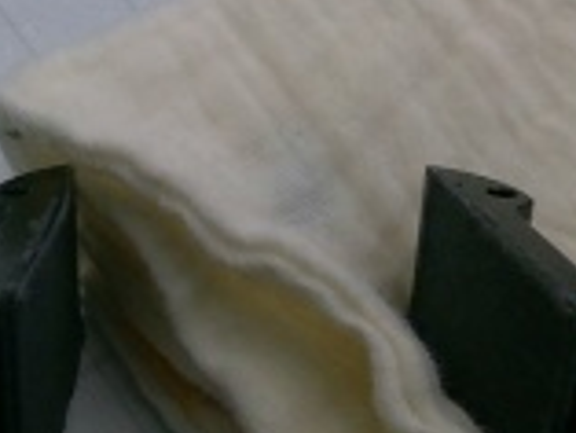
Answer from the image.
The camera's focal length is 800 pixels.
1. Guess how far the point at (49, 273) is from the lens.
7.6 cm.
2. Guess how far the point at (82, 170) is from the lens.
9.1 cm.
3. Guess how far the point at (372, 115) is from the lens.
12.3 cm.
4. Guess how far the point at (478, 229) is from the lens.
8.7 cm.
5. Guess how far the point at (49, 244) is from the lens.
7.7 cm.
6. Guess how far the point at (137, 335) is from the lens.
9.1 cm.
7. does the camera sit more than 4.2 cm from the point at (332, 291)
True or false?
True.
8. Can you estimate how far the point at (82, 170) is from the point at (137, 335)?
2.0 cm.
